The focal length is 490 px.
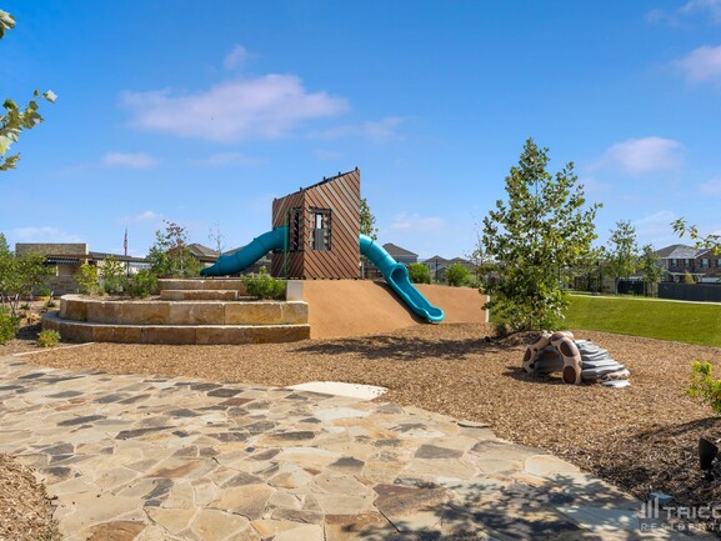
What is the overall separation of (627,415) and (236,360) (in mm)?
7075

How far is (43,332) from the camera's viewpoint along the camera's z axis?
11.9 meters

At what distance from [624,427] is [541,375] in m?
3.21

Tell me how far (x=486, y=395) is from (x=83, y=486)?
5.25 m

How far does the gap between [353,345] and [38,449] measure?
7.91 metres

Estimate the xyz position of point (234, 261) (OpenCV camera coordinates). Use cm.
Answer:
(-553, -38, 2108)

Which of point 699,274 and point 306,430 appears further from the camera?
point 699,274

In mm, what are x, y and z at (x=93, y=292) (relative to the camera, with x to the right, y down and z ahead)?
(-9333, 784, 16665)

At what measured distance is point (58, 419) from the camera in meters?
5.92

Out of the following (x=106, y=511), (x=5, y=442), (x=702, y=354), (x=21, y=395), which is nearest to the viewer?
(x=106, y=511)

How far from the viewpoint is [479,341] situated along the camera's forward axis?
1298cm

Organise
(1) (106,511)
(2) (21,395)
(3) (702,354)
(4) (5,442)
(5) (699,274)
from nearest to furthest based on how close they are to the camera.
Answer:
(1) (106,511) < (4) (5,442) < (2) (21,395) < (3) (702,354) < (5) (699,274)

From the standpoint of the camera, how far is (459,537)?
10.9 ft

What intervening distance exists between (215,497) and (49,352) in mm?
8922

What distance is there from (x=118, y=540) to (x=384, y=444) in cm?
271

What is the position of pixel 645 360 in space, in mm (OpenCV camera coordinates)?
(6159, 1947, 10698)

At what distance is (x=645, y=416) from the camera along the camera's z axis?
5977mm

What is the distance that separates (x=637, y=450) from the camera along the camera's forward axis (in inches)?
189

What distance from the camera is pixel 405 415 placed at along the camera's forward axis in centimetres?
629

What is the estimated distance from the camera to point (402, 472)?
4439 millimetres

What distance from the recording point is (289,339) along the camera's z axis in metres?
12.7

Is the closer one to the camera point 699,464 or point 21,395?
point 699,464

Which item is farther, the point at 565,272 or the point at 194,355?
the point at 565,272
